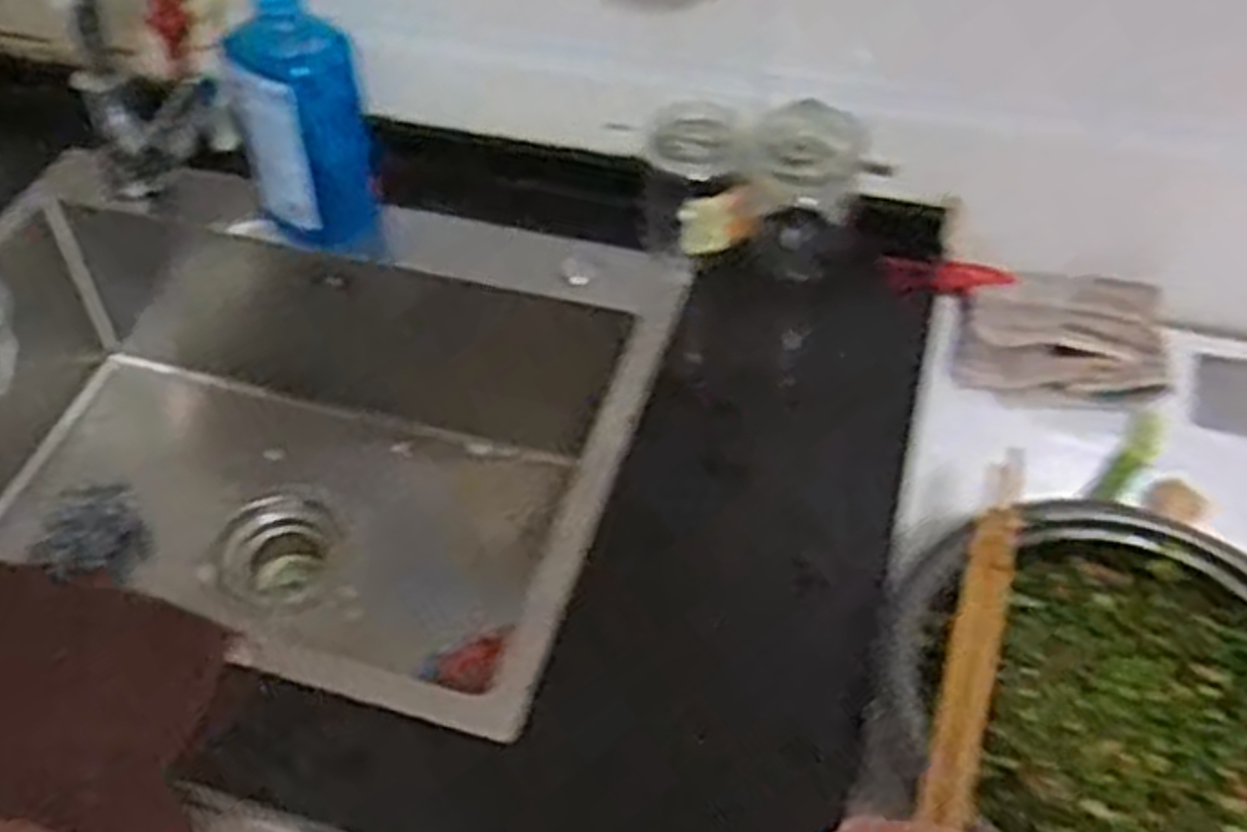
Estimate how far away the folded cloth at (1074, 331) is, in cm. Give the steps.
Endpoints: (954, 339), (1166, 339)
Physical size ≈ 16.3 cm
Apparent size = 1166 - 954 = 212 px
Focal length ≈ 1230 px
Distance from the camera = focal length * physical size / apparent size = 1230 * 16.3 / 212 = 94.6 cm
